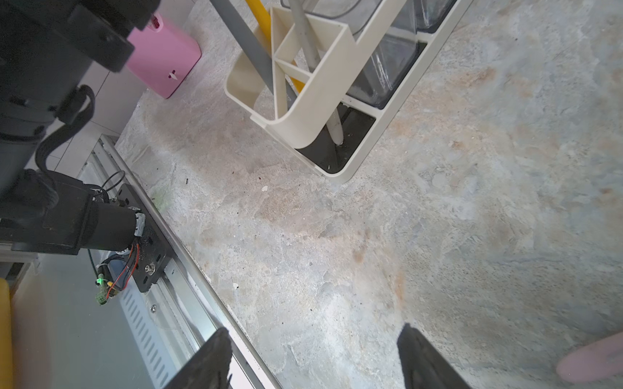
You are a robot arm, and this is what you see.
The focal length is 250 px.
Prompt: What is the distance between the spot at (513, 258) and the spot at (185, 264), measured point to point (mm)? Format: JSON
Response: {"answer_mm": 363}

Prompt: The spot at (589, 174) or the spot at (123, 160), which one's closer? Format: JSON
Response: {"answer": "spot at (589, 174)"}

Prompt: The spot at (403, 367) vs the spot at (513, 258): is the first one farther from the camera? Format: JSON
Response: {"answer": false}

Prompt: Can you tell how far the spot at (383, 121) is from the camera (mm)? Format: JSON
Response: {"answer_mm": 238}

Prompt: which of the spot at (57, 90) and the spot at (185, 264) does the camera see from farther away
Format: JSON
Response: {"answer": "spot at (185, 264)"}

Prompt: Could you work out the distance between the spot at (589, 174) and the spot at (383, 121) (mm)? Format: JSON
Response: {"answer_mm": 151}

